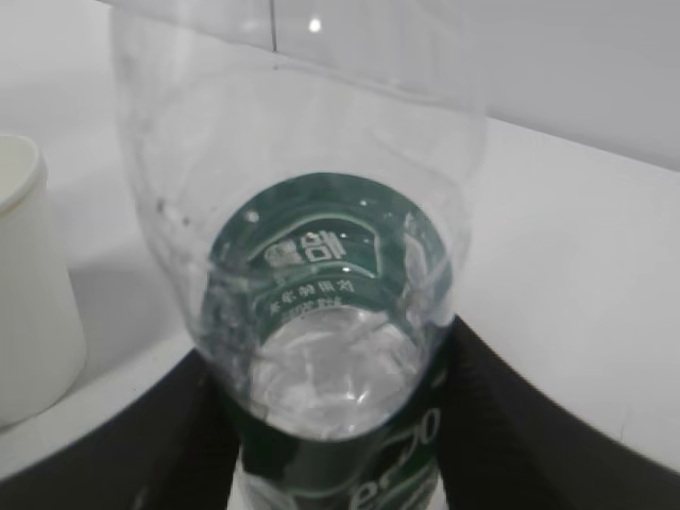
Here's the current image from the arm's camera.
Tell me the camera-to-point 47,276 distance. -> about 17.5 centimetres
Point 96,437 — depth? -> about 7.3 centimetres
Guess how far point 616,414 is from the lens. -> about 18.9 centimetres
